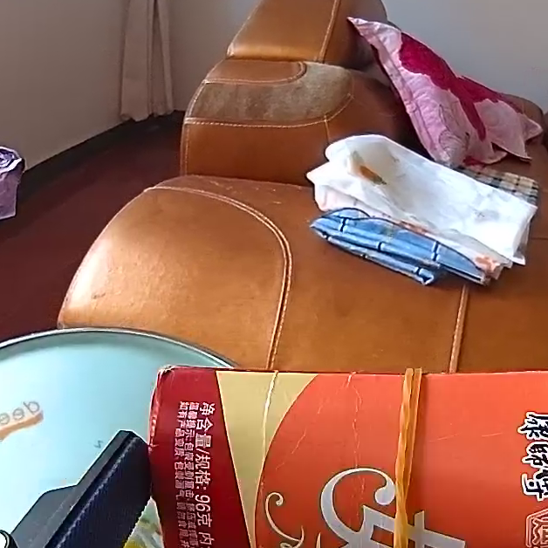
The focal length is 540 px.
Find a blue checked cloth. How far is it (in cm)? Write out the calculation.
Pixel: (376, 240)
Opposite edges: (322, 216), (478, 283)
Apparent span = √((478 - 322)² + (283 - 216)²) = 170 px
Real span ≈ 27.1 cm
Distance = focal length · real span / apparent span = 540 · 27.1 / 170 = 86.1 cm
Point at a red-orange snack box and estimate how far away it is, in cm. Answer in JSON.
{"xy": [274, 472], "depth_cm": 9.8}
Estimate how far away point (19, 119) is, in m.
1.635
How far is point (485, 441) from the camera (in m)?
0.094
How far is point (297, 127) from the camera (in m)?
1.068
